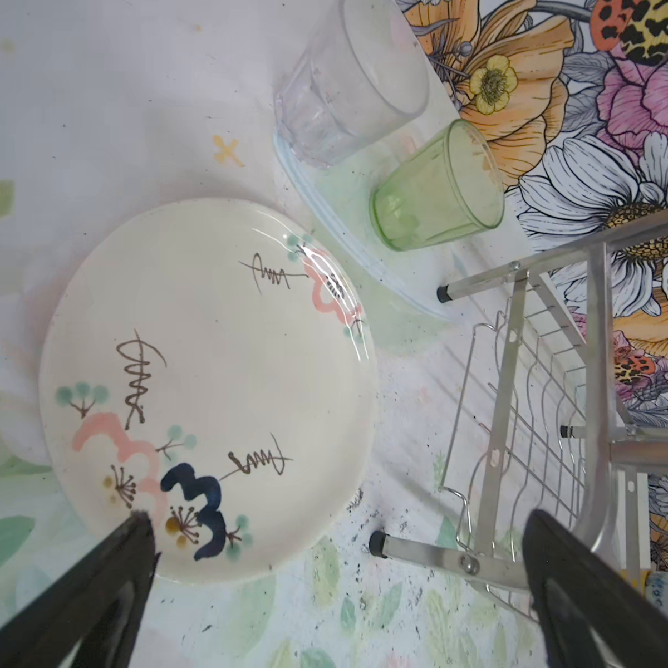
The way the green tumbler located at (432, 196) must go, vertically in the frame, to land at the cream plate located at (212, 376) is down.
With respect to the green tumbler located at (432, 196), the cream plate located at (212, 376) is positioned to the left in the frame.
